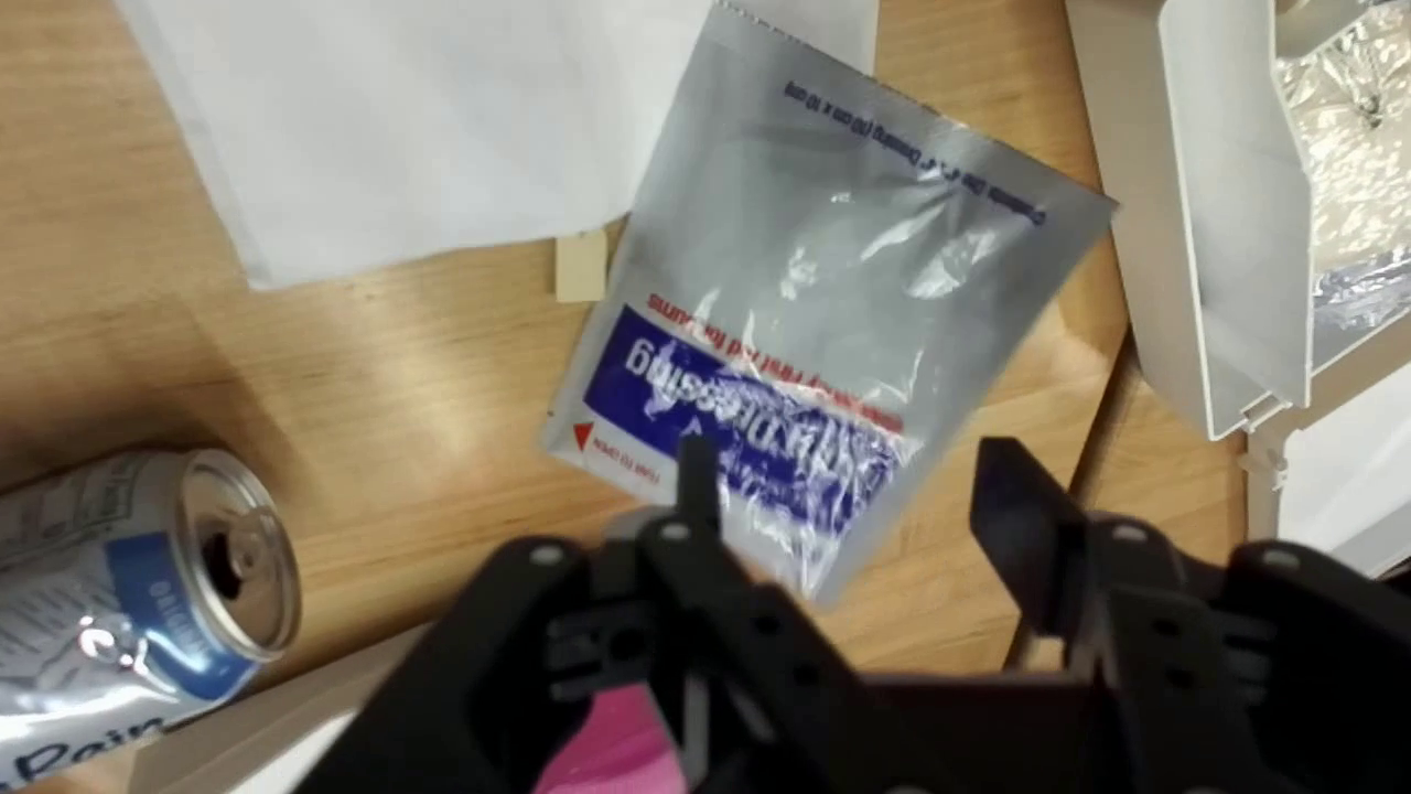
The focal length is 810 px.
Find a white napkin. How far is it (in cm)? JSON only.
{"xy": [408, 121], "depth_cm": 18.7}
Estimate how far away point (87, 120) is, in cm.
16.8
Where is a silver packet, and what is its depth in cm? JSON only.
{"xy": [817, 276], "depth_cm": 24.2}
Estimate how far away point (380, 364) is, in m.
0.223
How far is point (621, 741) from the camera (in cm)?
31.9
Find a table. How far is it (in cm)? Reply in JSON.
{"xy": [343, 376], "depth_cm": 22.1}
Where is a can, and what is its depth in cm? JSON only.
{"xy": [99, 607], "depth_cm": 17.1}
